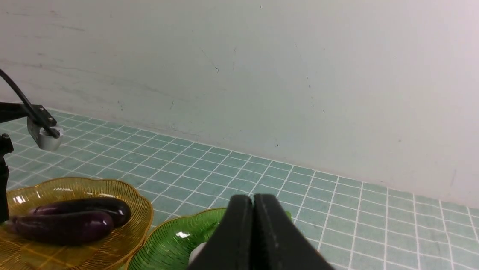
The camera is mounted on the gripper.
A grasp on the eggplant at (77, 228) requires a jaw opening of about 4.2 cm.
From one end to the other, the eggplant at (77, 228) is roughly 14.3 cm.
